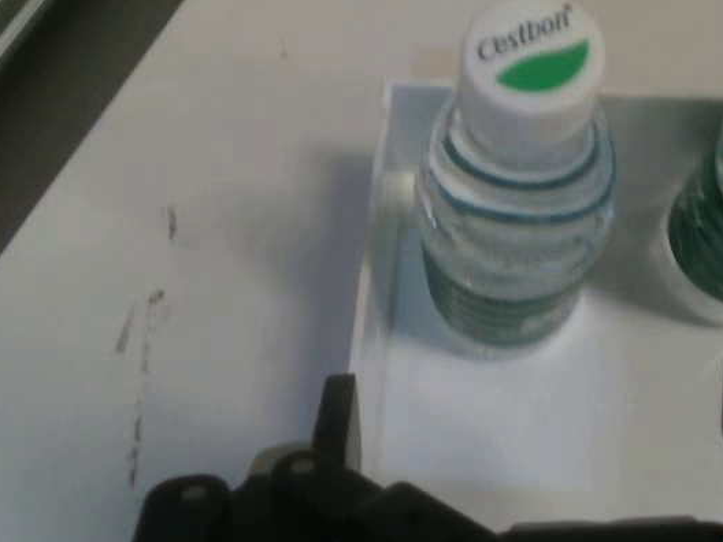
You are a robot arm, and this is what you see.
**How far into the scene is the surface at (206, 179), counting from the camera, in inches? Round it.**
about 15 inches

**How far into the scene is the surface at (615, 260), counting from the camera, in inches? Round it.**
about 14 inches

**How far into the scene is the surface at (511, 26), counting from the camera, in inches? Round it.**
about 8 inches

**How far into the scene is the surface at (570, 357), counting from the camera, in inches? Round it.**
about 14 inches

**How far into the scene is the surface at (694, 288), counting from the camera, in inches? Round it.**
about 12 inches

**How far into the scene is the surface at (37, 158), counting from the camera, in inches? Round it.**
about 23 inches

